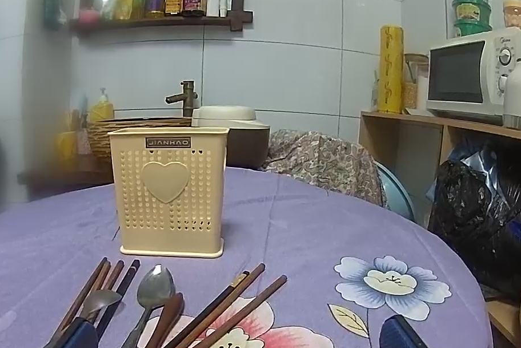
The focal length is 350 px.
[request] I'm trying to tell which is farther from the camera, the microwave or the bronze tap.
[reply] The bronze tap
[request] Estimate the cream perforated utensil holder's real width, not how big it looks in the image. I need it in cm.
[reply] 13.0 cm
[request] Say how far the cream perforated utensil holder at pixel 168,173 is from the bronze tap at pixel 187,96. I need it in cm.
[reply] 100.1 cm
